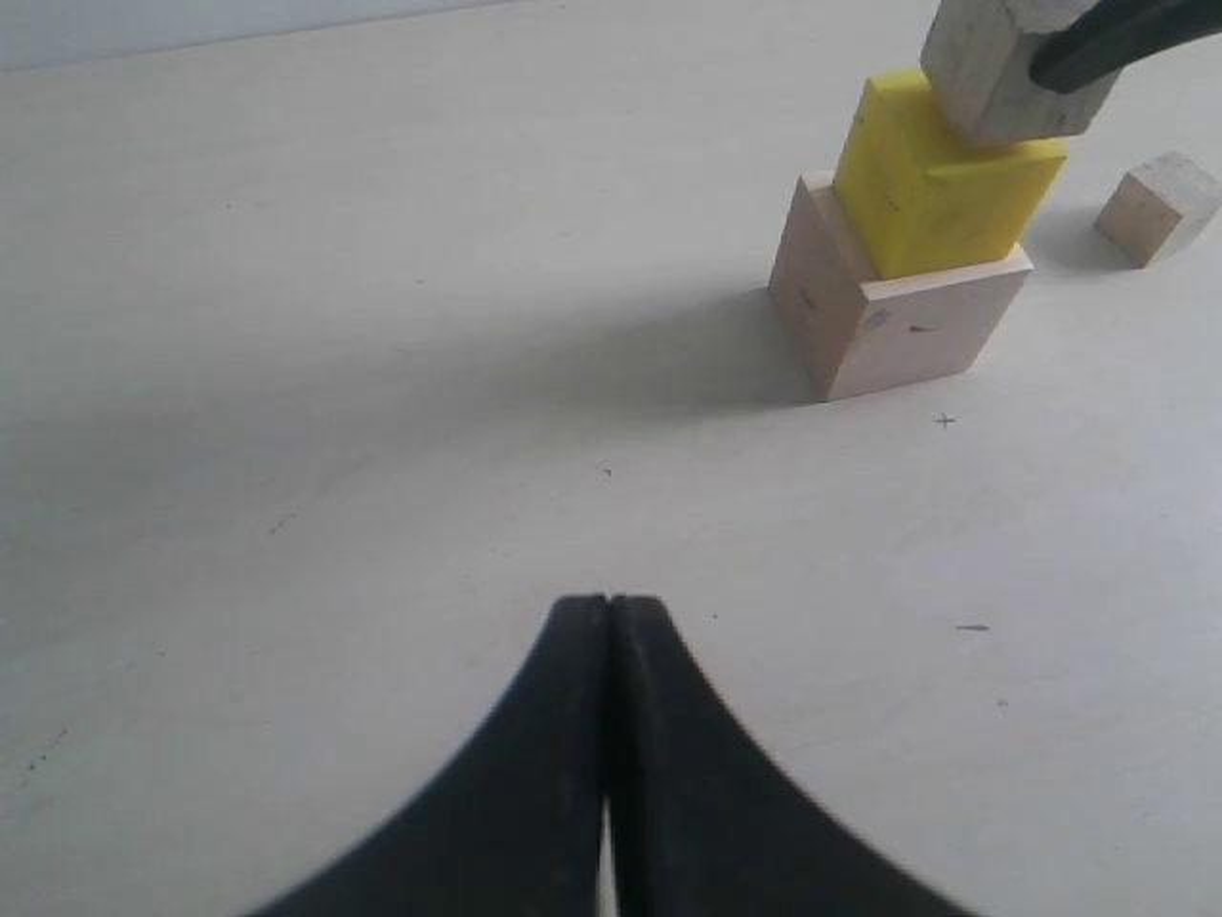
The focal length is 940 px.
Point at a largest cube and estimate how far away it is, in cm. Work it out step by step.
Location: (871, 335)
Edge pixels: (773, 267), (982, 345)
Size in the image = √((982 − 773)² + (345 − 267)²) = 223 px
Actual size ≈ 10.9 cm
Distance from the camera = focal length × actual size ÷ size in the image = 940 × 10.9 ÷ 223 = 45.9 cm
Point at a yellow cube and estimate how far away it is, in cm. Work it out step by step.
Location: (936, 201)
Edge pixels: (845, 146), (1020, 233)
Size in the image = √((1020 − 845)² + (233 − 146)²) = 195 px
Actual size ≈ 8.1 cm
Distance from the camera = focal length × actual size ÷ size in the image = 940 × 8.1 ÷ 195 = 39.0 cm
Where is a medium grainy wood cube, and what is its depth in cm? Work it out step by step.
Location: (1169, 199)
Edge pixels: (1124, 180), (1195, 237)
Size in the image = √((1195 − 1124)² + (237 − 180)²) = 91 px
Actual size ≈ 5.0 cm
Distance from the camera = focal length × actual size ÷ size in the image = 940 × 5.0 ÷ 91 = 51.6 cm
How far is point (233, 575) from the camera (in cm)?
40.7
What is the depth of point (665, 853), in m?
0.065
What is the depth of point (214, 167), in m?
0.542
